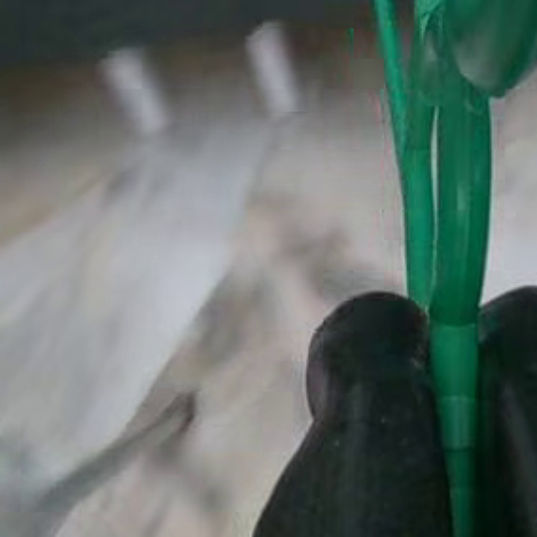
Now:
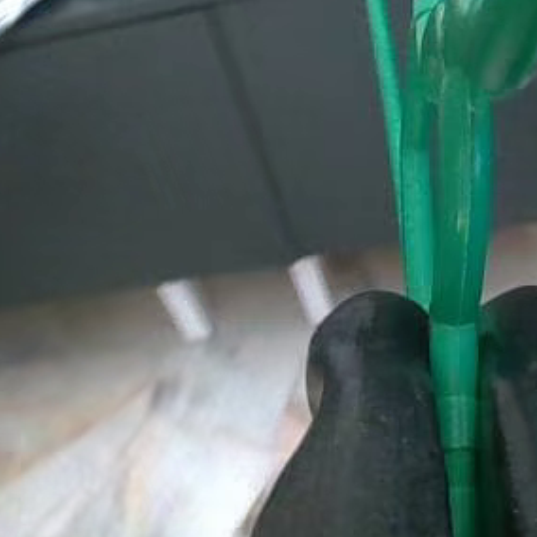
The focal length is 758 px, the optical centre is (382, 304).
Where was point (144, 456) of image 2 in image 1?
[102, 245]
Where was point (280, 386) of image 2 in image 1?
[243, 178]
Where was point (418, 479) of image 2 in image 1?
on the gripper
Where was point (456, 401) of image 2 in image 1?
moved
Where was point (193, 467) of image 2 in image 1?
[153, 256]
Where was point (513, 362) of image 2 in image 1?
on the gripper
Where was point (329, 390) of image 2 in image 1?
on the gripper
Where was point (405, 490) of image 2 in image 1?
on the gripper
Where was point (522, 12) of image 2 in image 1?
on the gripper
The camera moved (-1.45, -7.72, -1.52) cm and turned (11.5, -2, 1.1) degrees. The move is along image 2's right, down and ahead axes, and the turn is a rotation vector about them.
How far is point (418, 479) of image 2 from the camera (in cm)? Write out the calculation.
Match in image 1: it moves with the camera, so can't triangulate
Depth ≈ 6.3 cm
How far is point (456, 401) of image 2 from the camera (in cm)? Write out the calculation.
Match in image 1: it moved, so can't triangulate
Depth ≈ 8.4 cm
